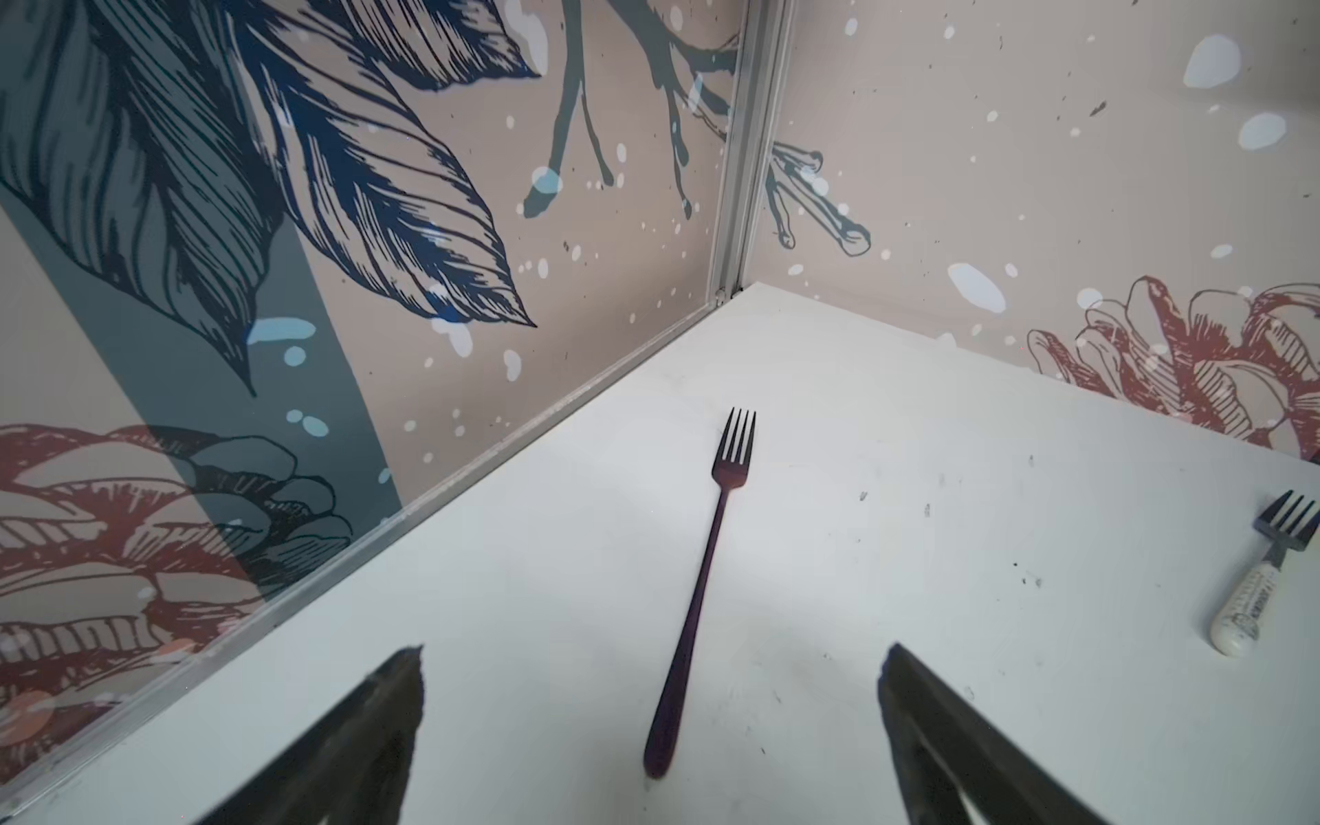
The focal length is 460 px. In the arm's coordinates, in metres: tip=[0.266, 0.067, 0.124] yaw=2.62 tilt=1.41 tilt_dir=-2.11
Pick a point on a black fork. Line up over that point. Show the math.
Black fork: at (704, 585)
Where the gripper would land: below the picture
Error right in the picture ≈ 0.038 m
Error up in the picture ≈ 0.101 m
Picture right, in the arm's axes = (cos(yaw), sin(yaw)) = (cos(2.62), sin(2.62)) = (-0.867, 0.498)
Picture up, in the arm's axes = (-sin(yaw), cos(yaw)) = (-0.498, -0.867)
Move = error right × picture right + error up × picture up = 0.038 × (-0.867, 0.498) + 0.101 × (-0.498, -0.867) = (-0.083, -0.069) m
New position = tip + move = (0.266, 0.067) + (-0.083, -0.069) = (0.183, -0.002) m
Length of the move = √((-0.083)² + (-0.069)²) = 0.108 m
Lined up before the move (within 0.02 m)? 0.108 ≥ 0.02, so no
